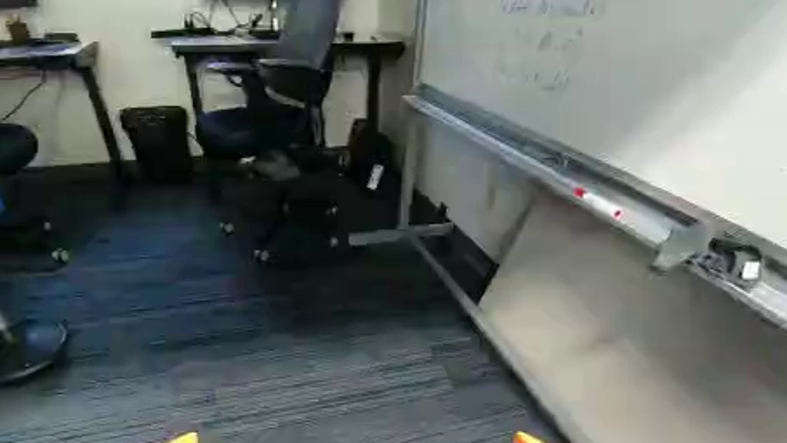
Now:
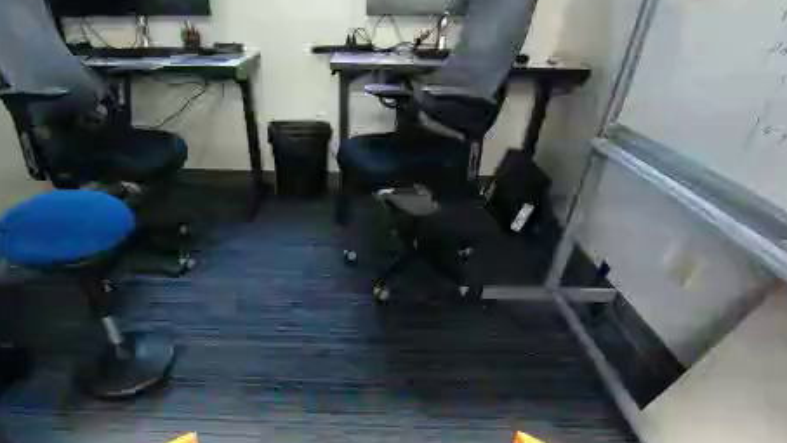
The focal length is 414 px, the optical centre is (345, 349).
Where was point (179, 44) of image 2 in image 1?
[6, 38]
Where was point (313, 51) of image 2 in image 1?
[152, 36]
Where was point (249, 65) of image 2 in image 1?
[88, 52]
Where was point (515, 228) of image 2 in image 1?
[371, 187]
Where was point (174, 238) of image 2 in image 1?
[39, 235]
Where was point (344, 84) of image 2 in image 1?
[190, 66]
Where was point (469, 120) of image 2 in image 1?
[307, 90]
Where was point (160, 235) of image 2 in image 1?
[22, 233]
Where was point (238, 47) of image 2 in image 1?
[72, 37]
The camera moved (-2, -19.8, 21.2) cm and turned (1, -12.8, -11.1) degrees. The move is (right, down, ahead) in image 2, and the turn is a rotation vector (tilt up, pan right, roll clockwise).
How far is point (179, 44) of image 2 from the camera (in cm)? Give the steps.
Match in image 1: (6, 38)
Lens distortion: too large to triangulate
Depth by eye ~ 237.4 cm
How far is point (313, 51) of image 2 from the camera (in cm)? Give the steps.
Match in image 1: (152, 36)
Lens distortion: small
Without the rotation = (152, 36) rotated by (-1, 12.8, 11.1) degrees = (314, 44)
Shift in y = 44 - 51 = -7 px, too small to triangulate
Depth by eye ~ 227.7 cm
